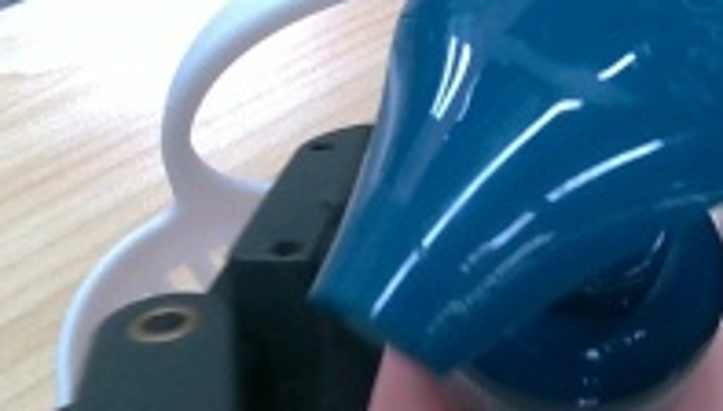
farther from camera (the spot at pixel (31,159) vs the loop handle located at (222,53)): The spot at pixel (31,159).
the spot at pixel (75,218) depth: 26.8 cm.
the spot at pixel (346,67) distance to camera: 29.2 cm.
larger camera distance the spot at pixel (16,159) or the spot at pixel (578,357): The spot at pixel (16,159).
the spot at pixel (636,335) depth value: 7.9 cm.
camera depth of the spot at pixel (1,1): 131.9 cm.
